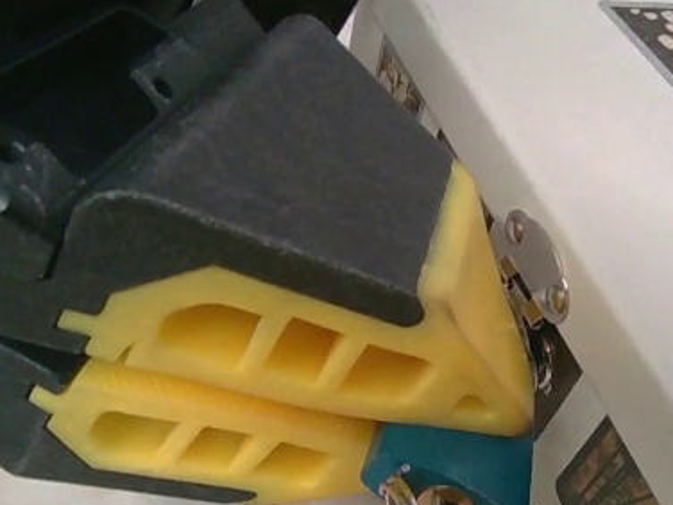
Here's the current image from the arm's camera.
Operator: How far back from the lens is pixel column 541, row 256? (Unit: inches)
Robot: 4.6 in
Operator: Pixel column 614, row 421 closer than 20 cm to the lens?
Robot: yep
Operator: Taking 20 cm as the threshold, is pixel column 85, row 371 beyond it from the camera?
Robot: nope
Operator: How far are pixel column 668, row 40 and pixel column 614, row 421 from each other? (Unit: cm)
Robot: 10.4 cm
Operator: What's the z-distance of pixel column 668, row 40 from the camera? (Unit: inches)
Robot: 6.4 in
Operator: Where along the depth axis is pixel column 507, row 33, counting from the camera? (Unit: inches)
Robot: 6.0 in
